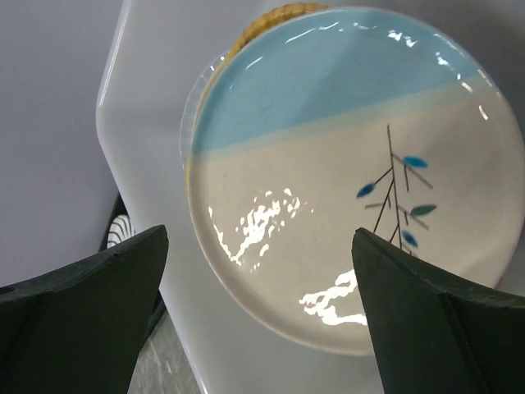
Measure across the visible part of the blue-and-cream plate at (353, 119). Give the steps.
True size ≈ 19.9 cm
Edge pixels: (205, 254), (500, 93)
Size in pixels = √((500 - 205)² + (254 - 93)²) = 336 px
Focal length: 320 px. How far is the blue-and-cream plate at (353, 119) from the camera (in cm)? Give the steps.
Distance from the camera = focal length · true size / size in pixels = 320 · 19.9 / 336 = 19.0 cm
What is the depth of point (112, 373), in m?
0.100
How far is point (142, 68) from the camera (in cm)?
34.4
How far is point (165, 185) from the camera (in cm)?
33.9
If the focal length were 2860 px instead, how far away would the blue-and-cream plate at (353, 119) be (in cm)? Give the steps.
Distance from the camera = focal length · true size / size in pixels = 2860 · 19.9 / 336 = 169.4 cm
